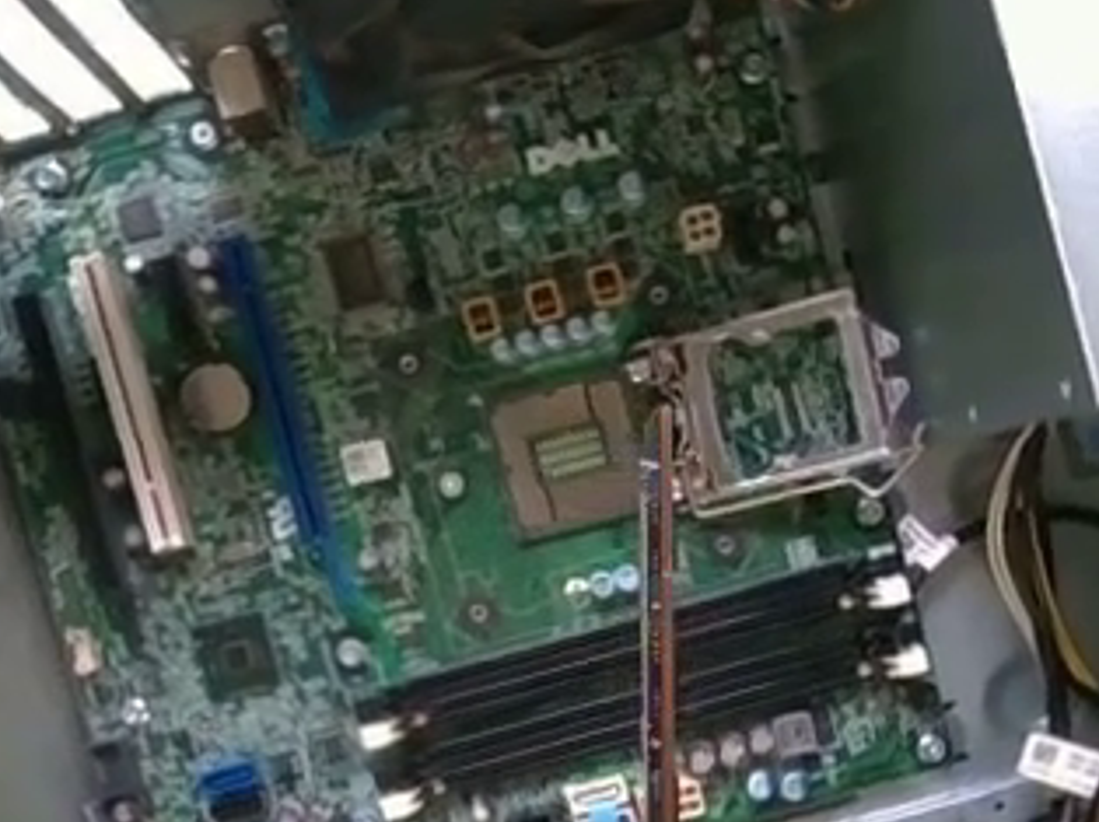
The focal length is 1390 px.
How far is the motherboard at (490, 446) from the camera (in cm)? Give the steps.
Real span ≈ 24.8 cm
Edge pixels: (36, 559), (889, 348)
Span in pixels = √((889 − 36)² + (559 − 348)²) = 879 px
Distance = focal length × real span ÷ span in pixels = 1390 × 24.8 ÷ 879 = 39.2 cm
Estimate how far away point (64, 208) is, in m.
0.40
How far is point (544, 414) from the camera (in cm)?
39.7
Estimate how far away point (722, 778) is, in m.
0.41
